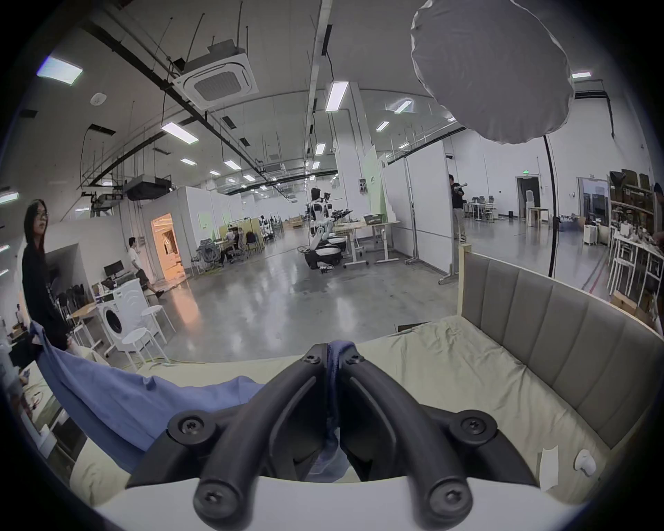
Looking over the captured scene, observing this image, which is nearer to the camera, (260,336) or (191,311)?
(260,336)

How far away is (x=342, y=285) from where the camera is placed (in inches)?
116.04

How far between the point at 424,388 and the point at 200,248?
22.180 feet

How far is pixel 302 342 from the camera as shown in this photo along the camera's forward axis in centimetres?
174.1

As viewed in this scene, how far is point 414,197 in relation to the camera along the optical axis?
2861mm

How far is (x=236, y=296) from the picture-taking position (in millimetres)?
3179

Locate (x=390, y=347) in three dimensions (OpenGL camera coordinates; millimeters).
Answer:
(270, -374, -824)

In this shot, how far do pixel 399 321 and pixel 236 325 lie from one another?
192.5 centimetres

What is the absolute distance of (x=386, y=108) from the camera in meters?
5.45

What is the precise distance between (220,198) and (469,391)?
815.5 centimetres

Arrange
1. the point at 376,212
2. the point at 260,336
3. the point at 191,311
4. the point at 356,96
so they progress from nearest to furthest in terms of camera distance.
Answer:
the point at 260,336
the point at 191,311
the point at 376,212
the point at 356,96

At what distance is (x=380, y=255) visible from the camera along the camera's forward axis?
410.9 cm

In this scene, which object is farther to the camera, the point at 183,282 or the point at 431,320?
the point at 183,282

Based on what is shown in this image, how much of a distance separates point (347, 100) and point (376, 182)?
394.9cm

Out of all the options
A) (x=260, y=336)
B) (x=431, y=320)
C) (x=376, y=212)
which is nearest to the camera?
(x=431, y=320)

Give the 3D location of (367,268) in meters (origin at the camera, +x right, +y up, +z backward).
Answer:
(0.628, -0.038, -3.475)

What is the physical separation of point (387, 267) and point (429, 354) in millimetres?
2688

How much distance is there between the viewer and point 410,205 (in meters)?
3.05

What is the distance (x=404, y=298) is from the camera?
7.177 feet

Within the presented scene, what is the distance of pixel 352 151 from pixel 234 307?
17.381 ft

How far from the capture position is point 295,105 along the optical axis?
4873 millimetres

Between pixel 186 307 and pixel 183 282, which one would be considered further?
pixel 183 282

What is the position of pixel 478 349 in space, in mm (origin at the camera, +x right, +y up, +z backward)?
(621, -355, -634)
